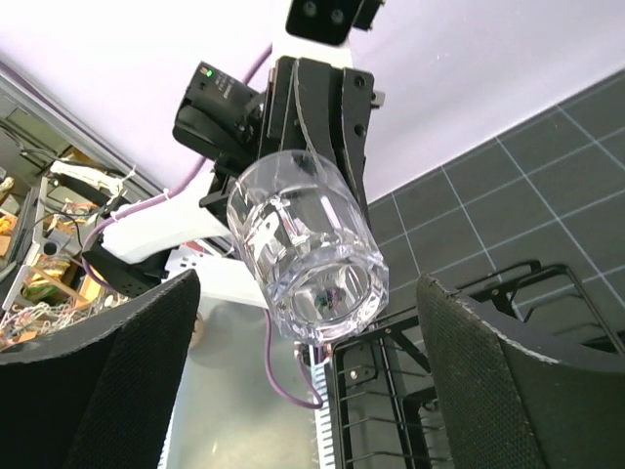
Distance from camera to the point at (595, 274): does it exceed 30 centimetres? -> Yes.
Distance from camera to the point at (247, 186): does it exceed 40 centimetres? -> No.
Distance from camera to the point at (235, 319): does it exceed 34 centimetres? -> Yes.
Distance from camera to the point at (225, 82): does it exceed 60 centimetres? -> No.
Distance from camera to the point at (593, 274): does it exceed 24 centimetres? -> Yes.
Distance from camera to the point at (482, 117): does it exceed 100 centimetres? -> No.
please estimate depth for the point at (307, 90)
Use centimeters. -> 22.6 centimetres.
